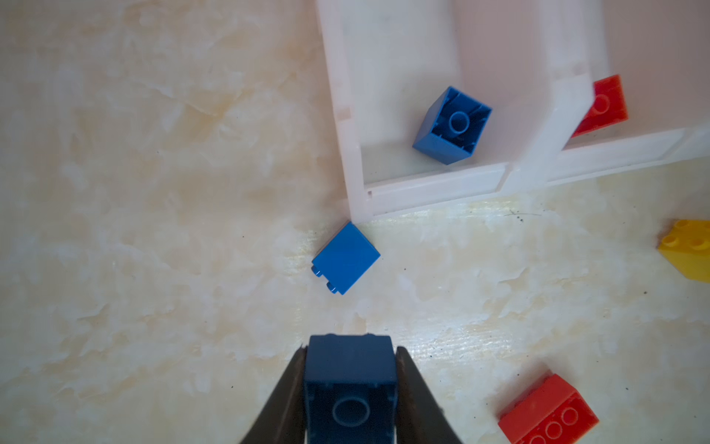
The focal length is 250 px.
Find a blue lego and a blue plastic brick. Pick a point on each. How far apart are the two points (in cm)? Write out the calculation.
Blue lego: pixel (348, 255), depth: about 17.5 cm
Blue plastic brick: pixel (351, 367), depth: about 7.6 cm
Gap in the image plane: about 1.8 cm
Depth gap = 17.5 - 7.6 = 9.9 cm
Straight-line distance = sqrt(gap in the image plane^2 + depth gap^2) = sqrt(1.8^2 + 9.9^2) = 10.1 cm
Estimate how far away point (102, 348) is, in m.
0.20
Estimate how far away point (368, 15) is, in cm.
19.7
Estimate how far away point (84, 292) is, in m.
0.20
